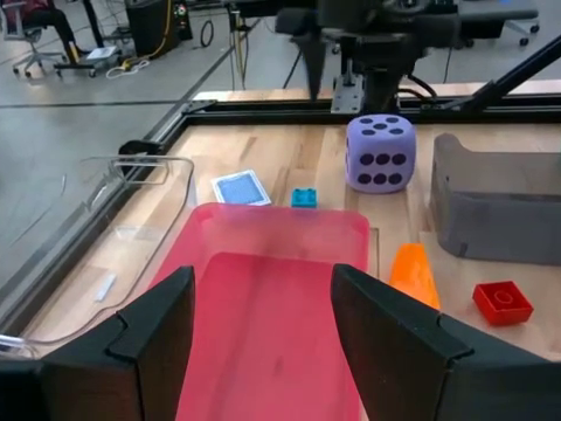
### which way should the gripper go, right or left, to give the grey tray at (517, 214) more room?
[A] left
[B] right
A

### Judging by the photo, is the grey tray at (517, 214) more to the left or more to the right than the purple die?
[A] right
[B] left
A

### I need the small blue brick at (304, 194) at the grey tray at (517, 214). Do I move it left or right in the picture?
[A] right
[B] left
A

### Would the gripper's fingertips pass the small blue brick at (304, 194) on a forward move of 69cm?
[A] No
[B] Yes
B

